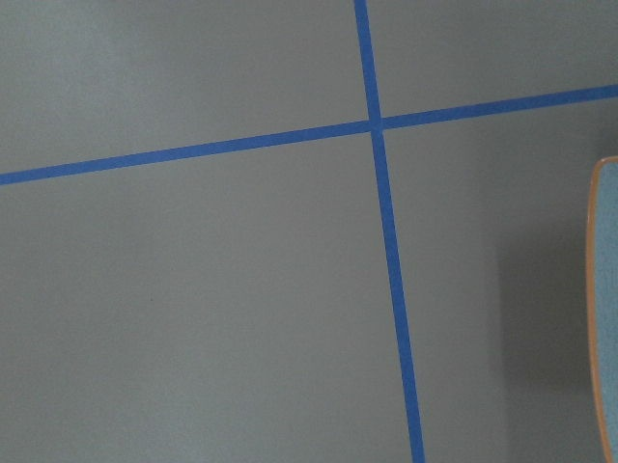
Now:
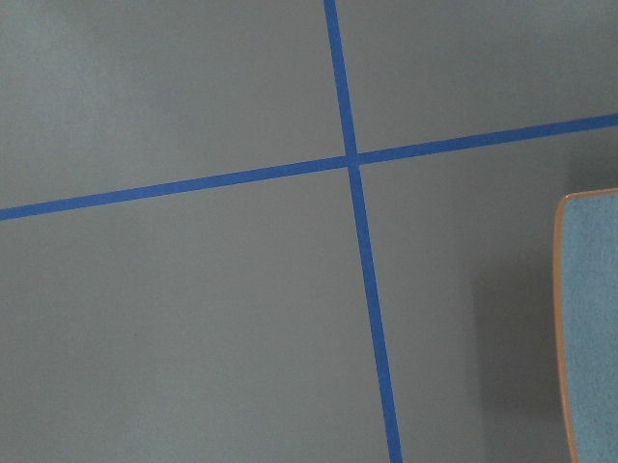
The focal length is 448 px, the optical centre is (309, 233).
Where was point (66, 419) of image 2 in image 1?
[80, 384]
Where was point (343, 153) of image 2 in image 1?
[366, 118]
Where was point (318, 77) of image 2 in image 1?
[341, 38]
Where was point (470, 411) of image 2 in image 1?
[492, 383]
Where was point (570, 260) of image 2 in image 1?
[604, 227]
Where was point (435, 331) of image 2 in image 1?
[458, 301]
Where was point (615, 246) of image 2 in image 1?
out of view
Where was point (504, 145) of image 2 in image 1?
[534, 110]
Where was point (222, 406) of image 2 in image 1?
[238, 374]
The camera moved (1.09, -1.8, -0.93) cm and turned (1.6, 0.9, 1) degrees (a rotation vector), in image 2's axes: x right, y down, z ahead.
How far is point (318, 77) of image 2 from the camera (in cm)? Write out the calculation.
Same point in image 1: (341, 38)
Lens distortion: small
Corrected for the turn = (341, 38) rotated by (-1.6, -0.9, -1) degrees = (330, 52)
Parallax in y = 52 - 77 = -25 px
Pixels from centre = 52 - 233 = -181 px
Depth = (focal length · move down - pixels from centre · move ahead) / parallax = (448 · (-1.8) - (-181) · (-0.93)) / (-25) = (-806.4 - 168.33) / (-25) = -974.73 / (-25) = 39.0 cm
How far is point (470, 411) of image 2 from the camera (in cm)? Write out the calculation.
Same point in image 1: (492, 383)
Lens distortion: small
Corrected for the turn = (492, 383) rotated by (-1.6, -0.9, -1) degrees = (488, 393)
Parallax in x = 488 - 470 = 18 px
Pixels from centre = 488 - 309 = 179 px
Depth = (focal length · move right - pixels from centre · move ahead) / parallax = (448 · 1.09 - 179 · (-0.93)) / 18 = (488.32 - (-166.47)) / 18 = 654.79 / 18 = 36.4 cm
